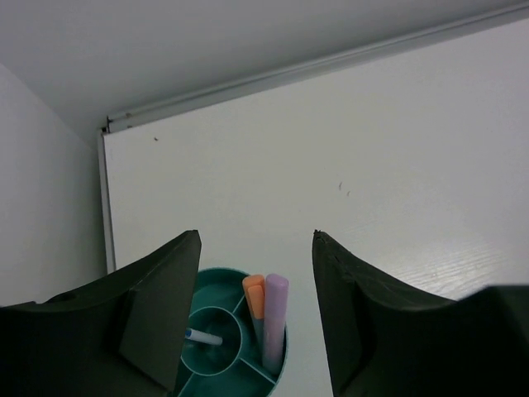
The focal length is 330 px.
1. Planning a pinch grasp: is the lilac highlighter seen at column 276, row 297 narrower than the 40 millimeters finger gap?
Yes.
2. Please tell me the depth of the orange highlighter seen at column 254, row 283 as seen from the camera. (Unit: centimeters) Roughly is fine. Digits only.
33
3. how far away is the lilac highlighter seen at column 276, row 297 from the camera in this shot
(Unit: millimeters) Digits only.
309
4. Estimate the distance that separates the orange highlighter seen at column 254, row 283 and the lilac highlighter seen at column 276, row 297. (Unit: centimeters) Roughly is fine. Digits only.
3
